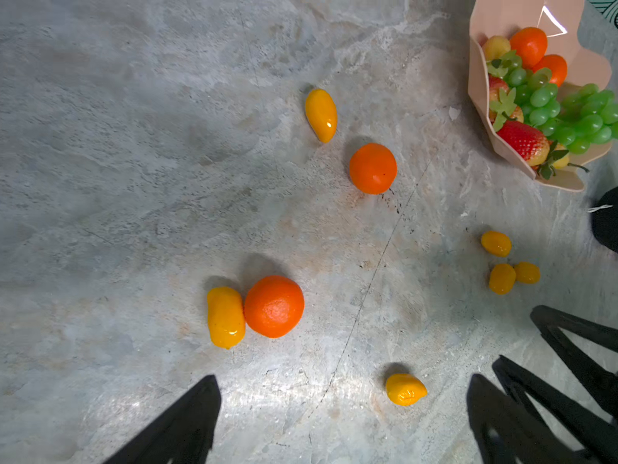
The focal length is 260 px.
Does the tangerine located at (x=273, y=303) fail to be farther from the camera than the red strawberry located at (x=525, y=139)?
Answer:
yes
Fill the blank with right or left so the sentence is correct for the camera view: 'The gripper is not to the ___ of the red strawberry located at (x=525, y=139).'
Answer:
right
If a background remover erased everything farther away than the nearer of the tangerine located at (x=273, y=303) and the red strawberry located at (x=525, y=139), would the tangerine located at (x=273, y=303) be erased?
Answer:
no
If crop_x is updated from the red strawberry located at (x=525, y=139)'s center x to the tangerine located at (x=273, y=303)'s center x, does the crop move toward the right or left?
Answer:
left
If this photo were flipped upside down, would the tangerine located at (x=273, y=303) appear below the red strawberry located at (x=525, y=139)?
Answer:
no
Which direction, left or right, would you tug the peach-pink shell-shaped fruit bowl located at (x=497, y=16) to get it farther from the middle of the image?
Answer:
right
